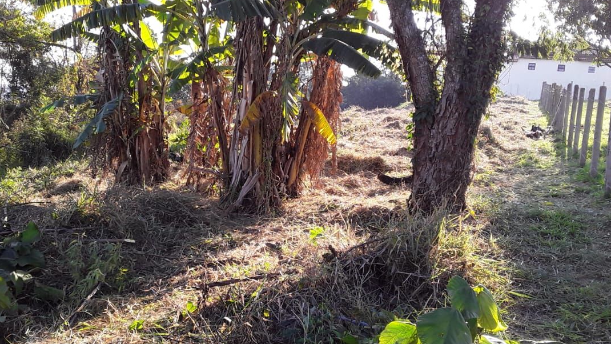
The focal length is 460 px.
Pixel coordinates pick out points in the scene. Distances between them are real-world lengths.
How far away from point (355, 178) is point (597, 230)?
4266 mm

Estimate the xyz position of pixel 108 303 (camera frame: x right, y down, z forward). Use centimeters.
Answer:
(-159, 105, 365)

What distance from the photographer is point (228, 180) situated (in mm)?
7175

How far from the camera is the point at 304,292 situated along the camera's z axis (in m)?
3.51

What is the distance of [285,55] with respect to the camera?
687 cm

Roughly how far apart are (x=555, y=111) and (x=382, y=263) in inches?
626

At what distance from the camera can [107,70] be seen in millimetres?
8173

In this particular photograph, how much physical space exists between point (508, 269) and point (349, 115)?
16.8 meters

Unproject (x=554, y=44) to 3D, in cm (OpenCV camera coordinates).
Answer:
(376, -192, 721)

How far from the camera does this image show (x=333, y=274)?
12.1 feet

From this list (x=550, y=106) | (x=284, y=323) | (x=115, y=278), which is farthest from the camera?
(x=550, y=106)

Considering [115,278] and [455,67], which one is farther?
[455,67]

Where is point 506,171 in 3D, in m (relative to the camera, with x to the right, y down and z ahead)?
(4.26, -0.02, 10.08)

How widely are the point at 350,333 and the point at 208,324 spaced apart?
1.02 metres

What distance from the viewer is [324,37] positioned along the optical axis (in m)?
6.84

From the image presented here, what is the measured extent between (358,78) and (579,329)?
3495 cm

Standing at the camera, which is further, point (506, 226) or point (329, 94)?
point (329, 94)

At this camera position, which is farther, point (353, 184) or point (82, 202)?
point (353, 184)

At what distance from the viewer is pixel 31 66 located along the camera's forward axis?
17416 mm

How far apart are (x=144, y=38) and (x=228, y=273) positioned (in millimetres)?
6196

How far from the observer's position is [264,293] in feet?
11.5

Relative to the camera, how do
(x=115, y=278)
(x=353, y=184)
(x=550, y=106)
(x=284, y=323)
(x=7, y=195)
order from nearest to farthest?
(x=284, y=323)
(x=115, y=278)
(x=7, y=195)
(x=353, y=184)
(x=550, y=106)

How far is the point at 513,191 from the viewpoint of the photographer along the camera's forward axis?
26.4ft
